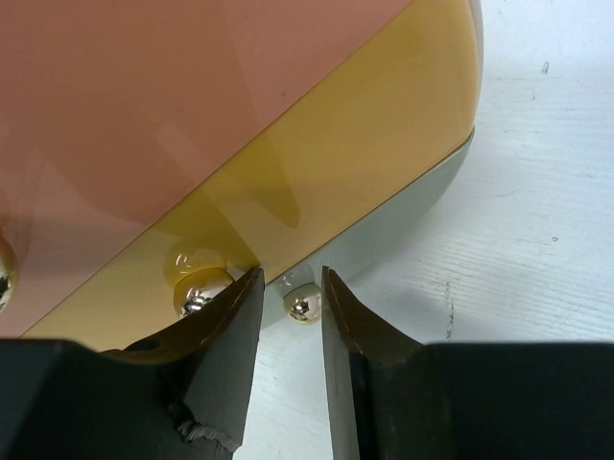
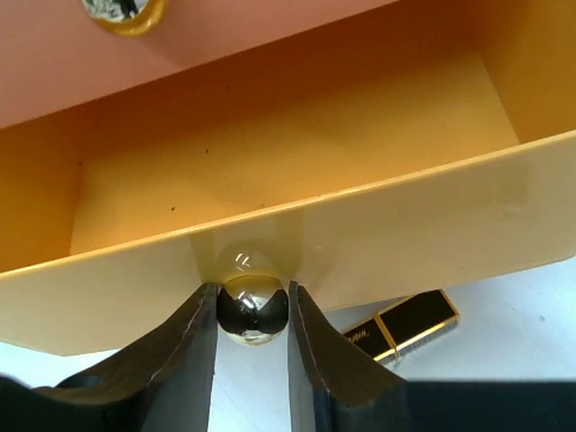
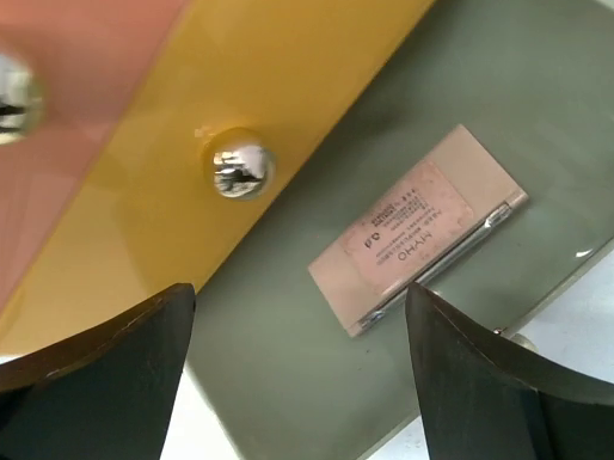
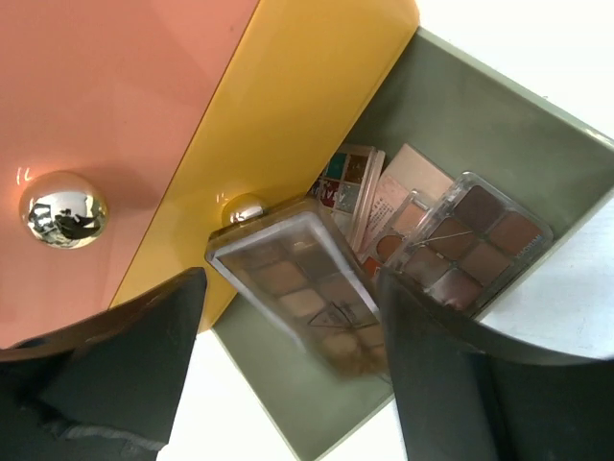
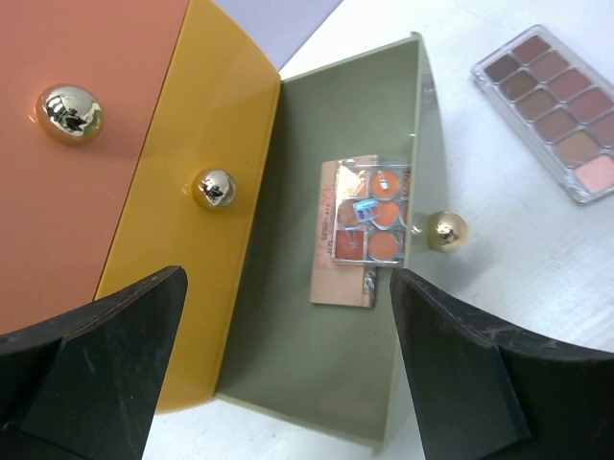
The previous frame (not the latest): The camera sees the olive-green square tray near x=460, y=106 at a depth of 179 mm.
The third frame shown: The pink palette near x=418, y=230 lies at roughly 215 mm from the camera.
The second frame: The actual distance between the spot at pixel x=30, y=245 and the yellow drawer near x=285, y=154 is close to 121 mm.
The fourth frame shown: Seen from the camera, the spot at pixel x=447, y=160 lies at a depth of 206 mm.
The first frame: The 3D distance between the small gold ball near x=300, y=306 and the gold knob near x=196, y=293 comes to 79 mm.
